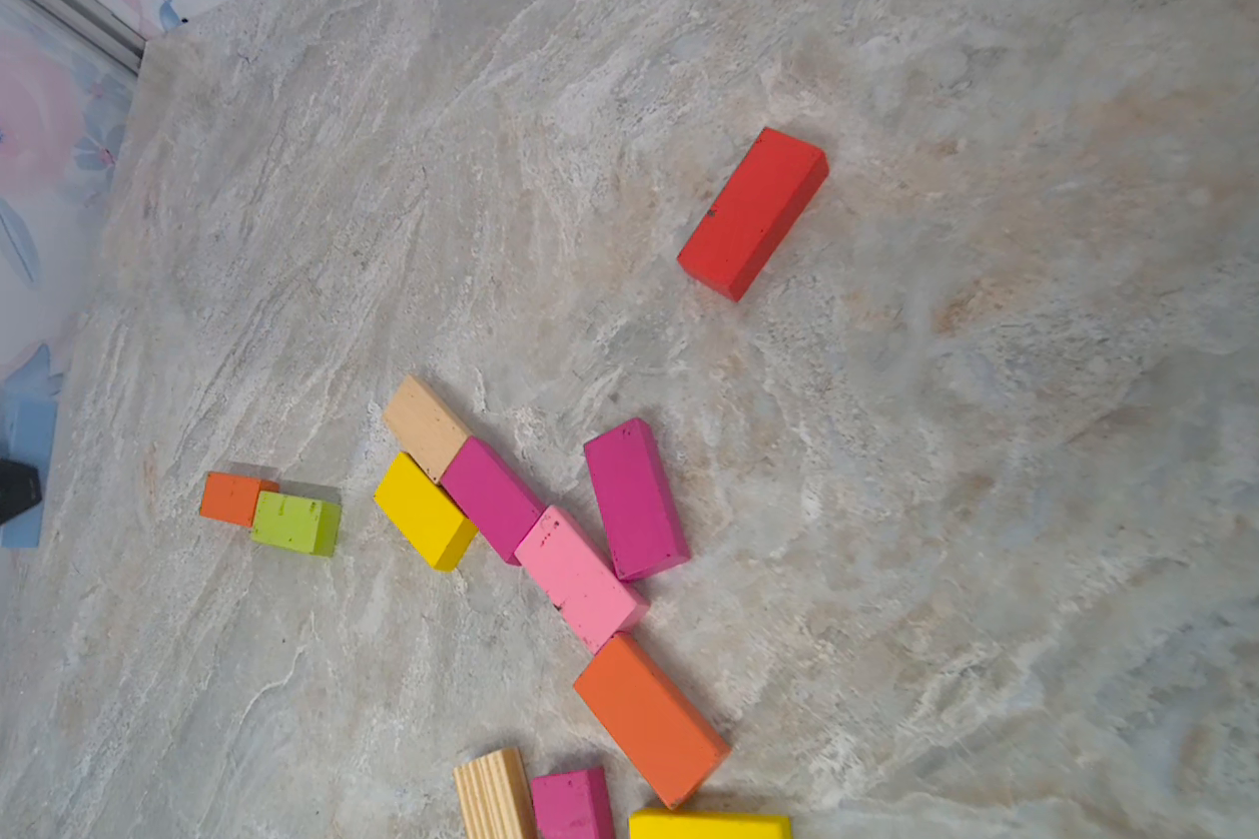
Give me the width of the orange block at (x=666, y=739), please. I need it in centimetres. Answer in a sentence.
In reality, the orange block at (x=666, y=739) is 3.3 centimetres wide.
